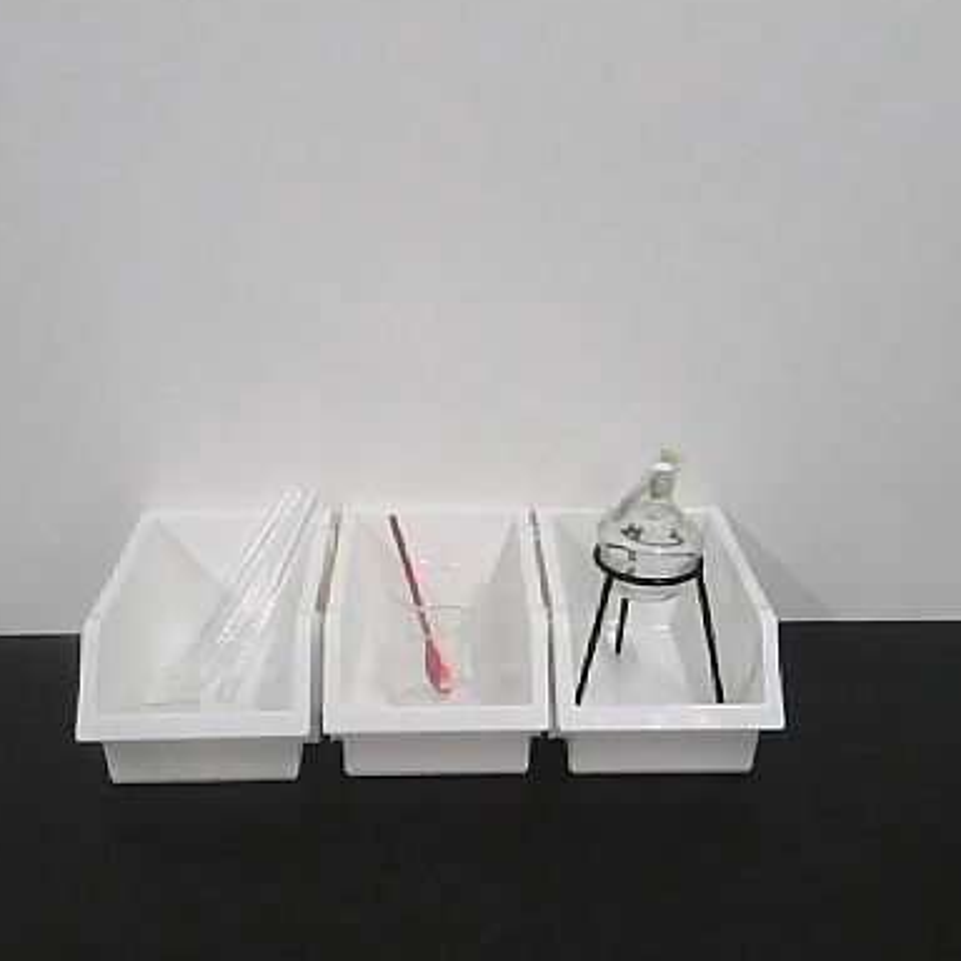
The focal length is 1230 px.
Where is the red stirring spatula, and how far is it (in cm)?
(439, 664), 95.9 cm
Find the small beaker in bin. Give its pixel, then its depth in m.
(406, 674), 0.970 m
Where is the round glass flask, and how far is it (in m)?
(651, 544), 0.915 m
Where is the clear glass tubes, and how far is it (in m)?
(301, 521), 0.989 m
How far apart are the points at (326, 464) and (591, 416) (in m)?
0.217
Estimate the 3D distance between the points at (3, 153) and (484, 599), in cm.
49.7
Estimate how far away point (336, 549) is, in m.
0.967
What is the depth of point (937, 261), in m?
0.954
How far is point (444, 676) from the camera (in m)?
0.957
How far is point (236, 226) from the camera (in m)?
0.915
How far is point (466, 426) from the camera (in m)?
0.989
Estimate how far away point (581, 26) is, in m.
0.869
